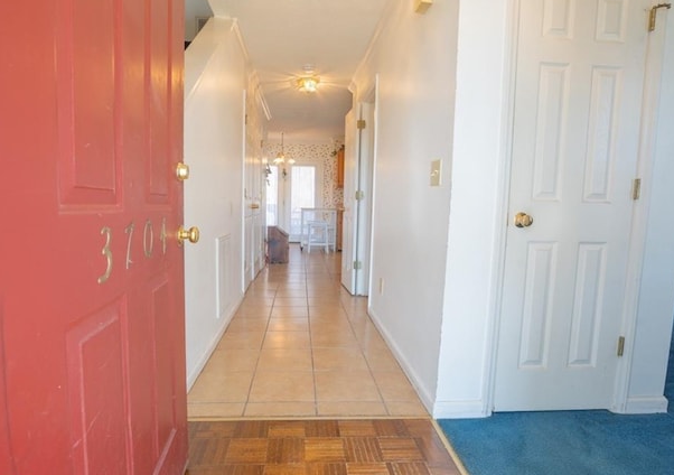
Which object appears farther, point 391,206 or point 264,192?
point 264,192

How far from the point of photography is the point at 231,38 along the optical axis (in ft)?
8.51

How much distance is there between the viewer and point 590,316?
165 centimetres

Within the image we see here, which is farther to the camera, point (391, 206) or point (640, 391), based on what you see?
point (391, 206)

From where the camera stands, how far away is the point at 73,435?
1.95 feet

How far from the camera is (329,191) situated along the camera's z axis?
8.27 m

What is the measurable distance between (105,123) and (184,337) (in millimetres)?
808

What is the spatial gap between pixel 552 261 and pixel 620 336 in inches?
19.8

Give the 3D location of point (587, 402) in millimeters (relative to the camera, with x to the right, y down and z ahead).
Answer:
(1176, 775, 1695)

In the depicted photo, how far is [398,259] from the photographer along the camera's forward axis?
2.31 metres

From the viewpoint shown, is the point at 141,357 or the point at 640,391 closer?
the point at 141,357

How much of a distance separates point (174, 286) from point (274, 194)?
23.6ft

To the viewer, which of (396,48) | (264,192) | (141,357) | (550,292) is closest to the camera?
(141,357)

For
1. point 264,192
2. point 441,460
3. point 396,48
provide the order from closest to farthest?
point 441,460 < point 396,48 < point 264,192

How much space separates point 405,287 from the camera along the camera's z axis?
2.12 meters

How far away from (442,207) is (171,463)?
137 cm

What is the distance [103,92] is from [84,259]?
307 millimetres

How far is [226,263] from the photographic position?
8.70ft

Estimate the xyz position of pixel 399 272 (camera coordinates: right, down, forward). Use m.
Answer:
(0.39, 0.22, 2.28)

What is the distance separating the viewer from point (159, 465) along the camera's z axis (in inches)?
39.6

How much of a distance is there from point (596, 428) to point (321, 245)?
253 inches

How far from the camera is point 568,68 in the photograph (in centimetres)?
151

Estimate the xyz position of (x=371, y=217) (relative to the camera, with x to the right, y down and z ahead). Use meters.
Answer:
(0.33, -0.19, 3.44)
